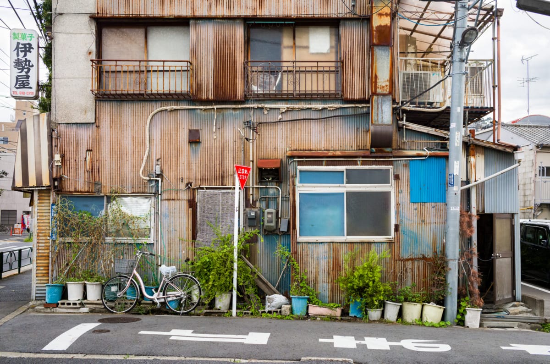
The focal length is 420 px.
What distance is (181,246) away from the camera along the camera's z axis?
1055 centimetres

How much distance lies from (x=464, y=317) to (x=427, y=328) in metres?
1.05

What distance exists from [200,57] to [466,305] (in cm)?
869

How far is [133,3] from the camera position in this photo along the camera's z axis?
425 inches

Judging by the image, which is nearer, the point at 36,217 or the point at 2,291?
the point at 36,217

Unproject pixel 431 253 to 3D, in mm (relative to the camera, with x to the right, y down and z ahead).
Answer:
(3718, 1709, 9977)

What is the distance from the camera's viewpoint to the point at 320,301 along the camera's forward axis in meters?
9.74

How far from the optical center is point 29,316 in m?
9.45

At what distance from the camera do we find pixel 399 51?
37.6 feet

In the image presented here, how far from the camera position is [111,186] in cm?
1075

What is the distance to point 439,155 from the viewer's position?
10109mm

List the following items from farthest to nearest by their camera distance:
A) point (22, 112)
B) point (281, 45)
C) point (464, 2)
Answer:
1. point (22, 112)
2. point (281, 45)
3. point (464, 2)

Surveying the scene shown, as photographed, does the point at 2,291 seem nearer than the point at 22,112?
Yes

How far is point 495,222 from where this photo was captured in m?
10.4

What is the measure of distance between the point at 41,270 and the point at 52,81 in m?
4.86

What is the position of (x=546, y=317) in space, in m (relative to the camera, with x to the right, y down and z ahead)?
(6.31, 3.14, 9.73)

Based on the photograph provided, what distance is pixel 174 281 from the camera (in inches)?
395

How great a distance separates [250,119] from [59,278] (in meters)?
6.25

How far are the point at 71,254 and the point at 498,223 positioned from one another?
1080 centimetres

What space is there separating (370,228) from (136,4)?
818 centimetres

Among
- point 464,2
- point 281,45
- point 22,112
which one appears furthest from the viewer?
point 22,112

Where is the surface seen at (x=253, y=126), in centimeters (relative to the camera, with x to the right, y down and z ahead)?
(-54, -141, 1063)
